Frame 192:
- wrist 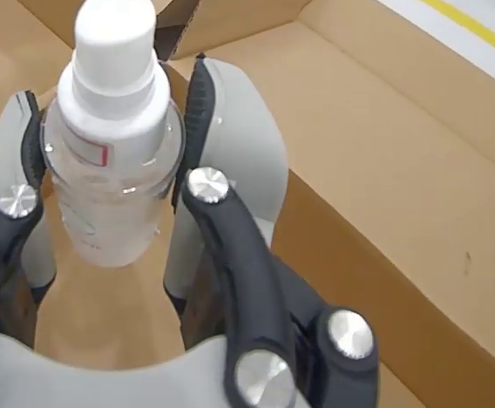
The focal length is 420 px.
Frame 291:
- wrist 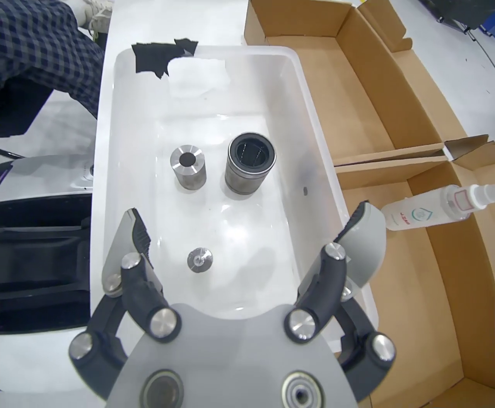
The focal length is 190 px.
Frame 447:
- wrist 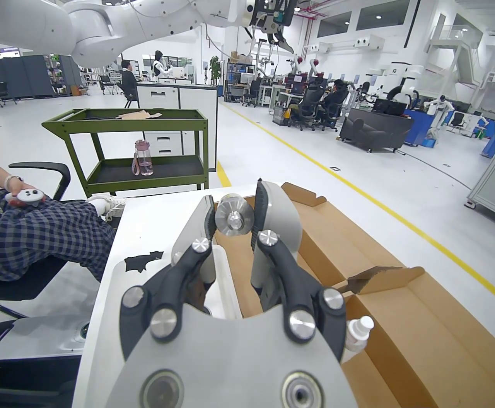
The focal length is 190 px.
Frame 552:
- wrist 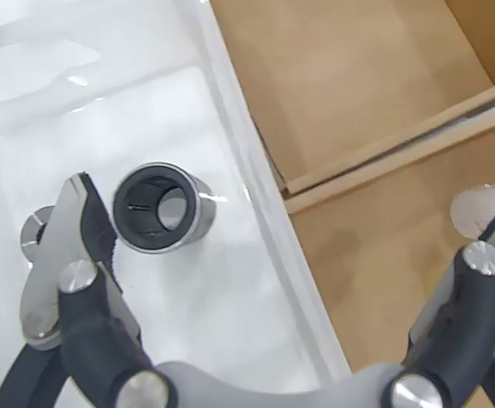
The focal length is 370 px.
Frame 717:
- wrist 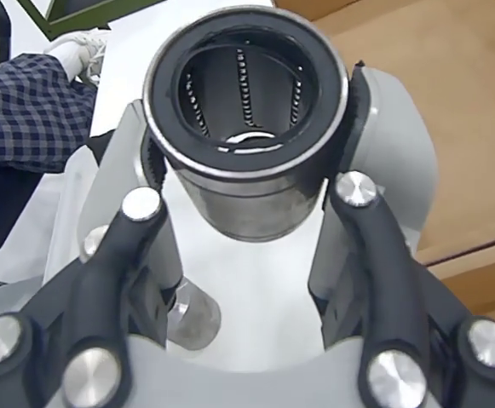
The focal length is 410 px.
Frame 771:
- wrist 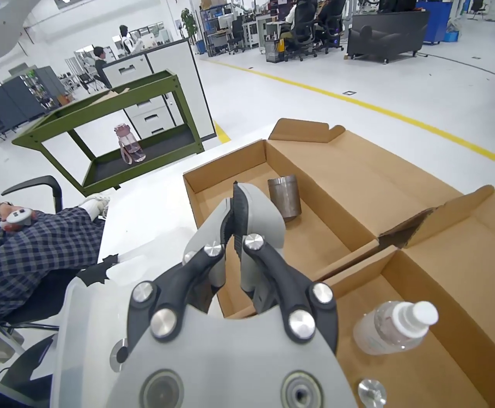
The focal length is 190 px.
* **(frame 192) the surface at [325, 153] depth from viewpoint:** 26.6 centimetres.
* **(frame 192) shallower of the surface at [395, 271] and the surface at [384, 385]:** The surface at [395, 271].
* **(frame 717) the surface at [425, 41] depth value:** 36.1 centimetres.
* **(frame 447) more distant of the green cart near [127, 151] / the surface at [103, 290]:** The green cart near [127, 151].
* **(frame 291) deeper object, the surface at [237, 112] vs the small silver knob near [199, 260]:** The surface at [237, 112].
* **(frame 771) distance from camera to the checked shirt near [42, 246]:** 41.6 centimetres.
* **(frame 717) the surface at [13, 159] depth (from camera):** 51.7 centimetres.
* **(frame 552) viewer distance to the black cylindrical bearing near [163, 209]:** 27.9 centimetres.
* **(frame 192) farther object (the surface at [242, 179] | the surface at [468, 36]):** The surface at [468, 36].
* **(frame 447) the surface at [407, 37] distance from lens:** 430.0 centimetres.
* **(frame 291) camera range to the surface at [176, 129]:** 27.2 centimetres.
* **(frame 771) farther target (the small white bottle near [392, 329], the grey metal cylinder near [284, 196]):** The grey metal cylinder.
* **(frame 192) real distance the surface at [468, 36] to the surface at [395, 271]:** 167.2 centimetres.
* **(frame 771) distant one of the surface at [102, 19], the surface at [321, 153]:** The surface at [102, 19].
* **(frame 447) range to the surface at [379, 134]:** 314.1 centimetres.
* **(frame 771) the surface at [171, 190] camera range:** 51.0 centimetres.
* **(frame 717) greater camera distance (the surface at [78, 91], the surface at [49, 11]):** The surface at [49, 11].
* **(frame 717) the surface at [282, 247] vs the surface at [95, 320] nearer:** The surface at [95, 320].
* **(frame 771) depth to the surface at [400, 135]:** 135.7 centimetres.
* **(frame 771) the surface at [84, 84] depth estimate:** 456.4 centimetres.
